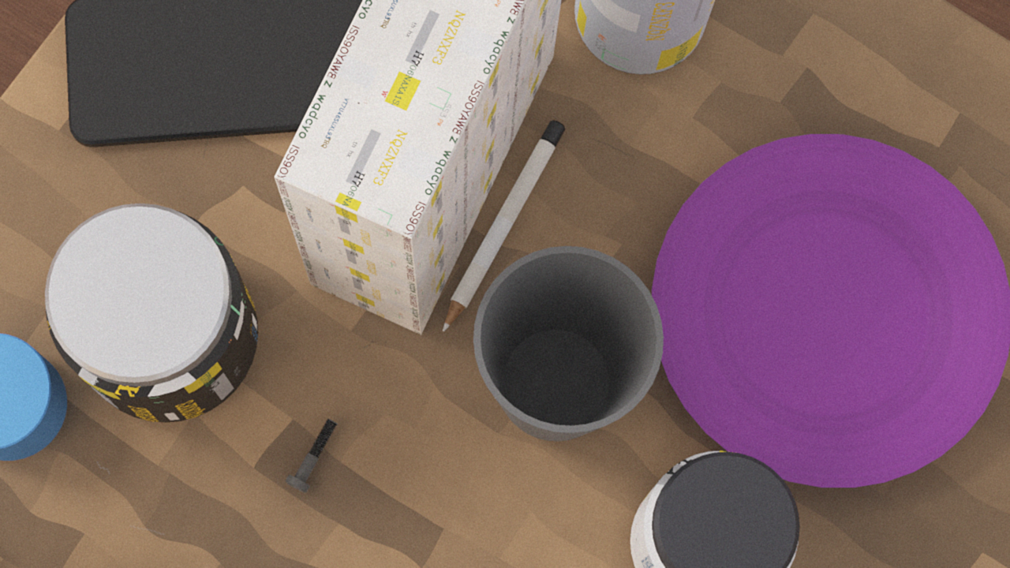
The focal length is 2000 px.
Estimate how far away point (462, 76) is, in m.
0.79
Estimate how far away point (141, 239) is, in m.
0.87
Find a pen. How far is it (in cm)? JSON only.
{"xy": [504, 220], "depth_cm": 96.8}
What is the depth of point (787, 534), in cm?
85.2
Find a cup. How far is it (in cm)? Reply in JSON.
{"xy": [567, 341], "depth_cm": 96.1}
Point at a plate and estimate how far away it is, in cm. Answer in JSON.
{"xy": [832, 310], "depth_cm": 96.7}
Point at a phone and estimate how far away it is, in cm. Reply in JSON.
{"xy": [196, 66], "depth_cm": 98.2}
